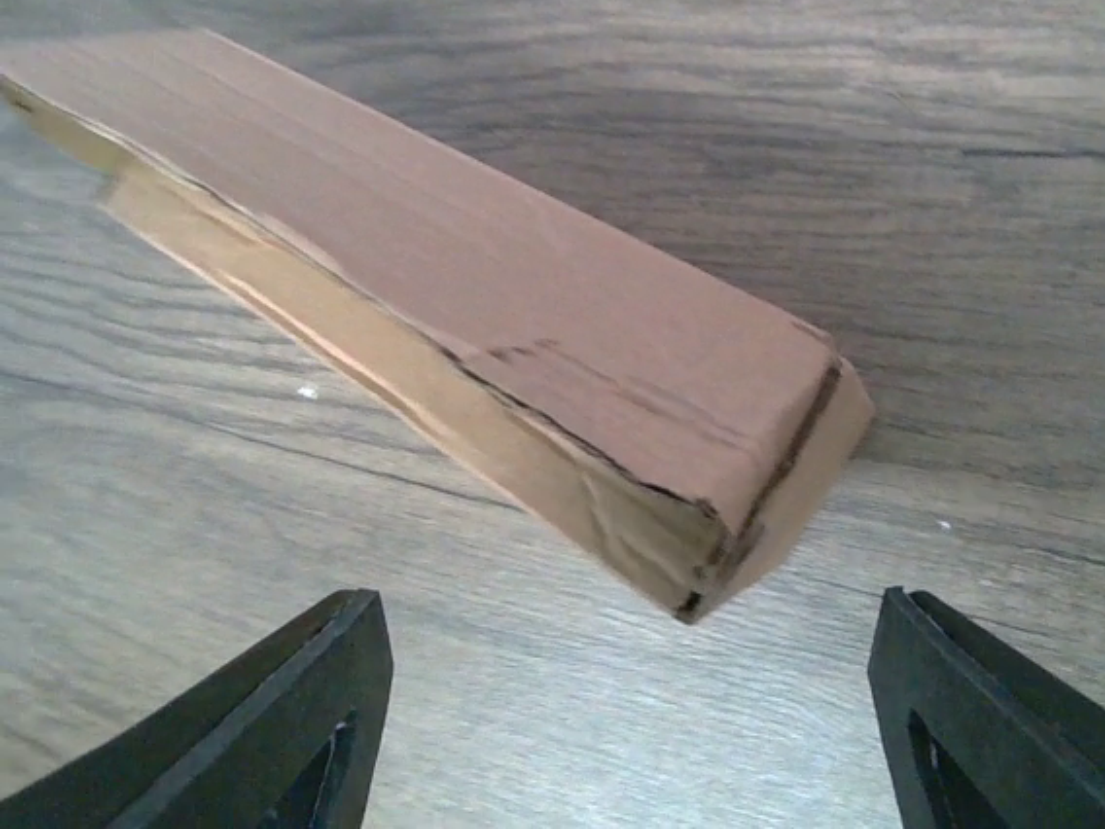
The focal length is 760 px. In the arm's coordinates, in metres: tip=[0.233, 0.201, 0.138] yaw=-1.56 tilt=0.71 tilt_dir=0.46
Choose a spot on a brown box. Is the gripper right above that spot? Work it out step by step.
Brown box: pixel (658, 411)
Going straight down, the gripper lands at: (684, 613)
Error right in the image ≈ 0.002 m
Error up in the image ≈ 0.029 m
Image right, in the arm's axes = (cos(yaw), sin(yaw)) = (cos(-1.56), sin(-1.56)) = (0.011, -1.000)
Image up, in the arm's axes = (-sin(yaw), cos(yaw)) = (1.000, 0.011)
Move = error right × image right + error up × image up = 0.002 × (0.011, -1.000) + 0.029 × (1.000, 0.011) = (0.029, -0.002) m
Goal = tip + move = (0.233, 0.201) + (0.029, -0.002) = (0.262, 0.199) m
Length of the move = √(0.029² + (-0.002)²) = 0.029 m
Lined up (within 0.02 m)? 0.029 ≥ 0.02, so no
